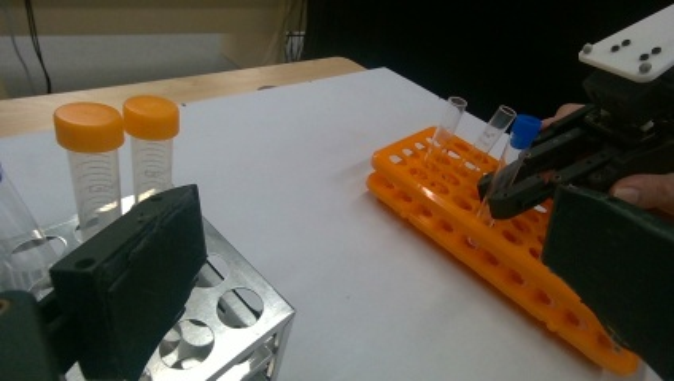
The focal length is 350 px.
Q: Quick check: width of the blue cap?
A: 15 millimeters
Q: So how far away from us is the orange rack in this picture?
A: 285 millimeters
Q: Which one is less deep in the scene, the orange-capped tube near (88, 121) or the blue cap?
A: the orange-capped tube
